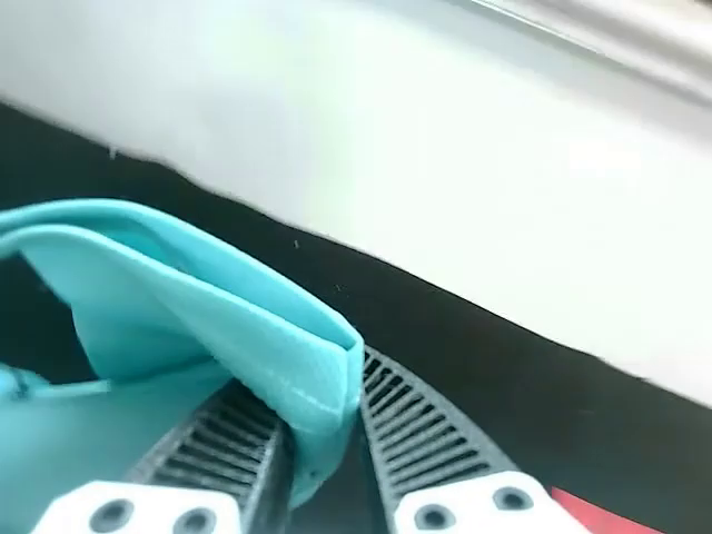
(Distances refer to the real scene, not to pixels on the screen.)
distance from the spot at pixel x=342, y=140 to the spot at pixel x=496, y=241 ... 165 mm
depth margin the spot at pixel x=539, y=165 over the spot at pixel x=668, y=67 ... 58 mm
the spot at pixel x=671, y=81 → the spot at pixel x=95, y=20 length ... 476 mm
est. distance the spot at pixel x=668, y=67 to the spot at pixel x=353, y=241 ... 274 mm
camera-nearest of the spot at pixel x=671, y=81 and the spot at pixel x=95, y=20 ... The spot at pixel x=671, y=81
